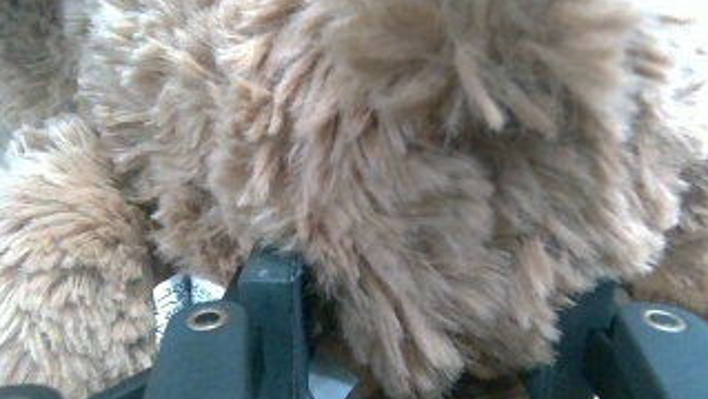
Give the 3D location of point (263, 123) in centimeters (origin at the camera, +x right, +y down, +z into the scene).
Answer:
(-1.5, -1.3, 8.0)

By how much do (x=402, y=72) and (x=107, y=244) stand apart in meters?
0.074

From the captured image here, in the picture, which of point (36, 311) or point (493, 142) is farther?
point (36, 311)

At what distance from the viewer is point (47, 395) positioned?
5.8 cm

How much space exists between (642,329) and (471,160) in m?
0.034

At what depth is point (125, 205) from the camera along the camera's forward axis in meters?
0.112

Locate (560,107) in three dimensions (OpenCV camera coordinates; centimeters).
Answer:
(2.9, -1.3, 6.7)

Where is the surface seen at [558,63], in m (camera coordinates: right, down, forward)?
(0.028, -0.019, 0.065)

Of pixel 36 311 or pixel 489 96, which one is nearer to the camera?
pixel 489 96

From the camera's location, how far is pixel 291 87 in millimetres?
78

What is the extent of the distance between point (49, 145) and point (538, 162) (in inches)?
4.74

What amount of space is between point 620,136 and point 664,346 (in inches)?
1.15

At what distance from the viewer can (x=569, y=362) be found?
75mm

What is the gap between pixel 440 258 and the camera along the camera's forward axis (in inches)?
2.97

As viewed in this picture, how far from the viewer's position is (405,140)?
0.241ft

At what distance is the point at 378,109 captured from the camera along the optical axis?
0.073 metres

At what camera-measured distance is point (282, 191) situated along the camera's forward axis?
0.263 feet

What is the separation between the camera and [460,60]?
0.069 meters

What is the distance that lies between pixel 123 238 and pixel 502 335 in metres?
0.081

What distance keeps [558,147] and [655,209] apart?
0.017 metres

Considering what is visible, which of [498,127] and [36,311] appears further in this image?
[36,311]
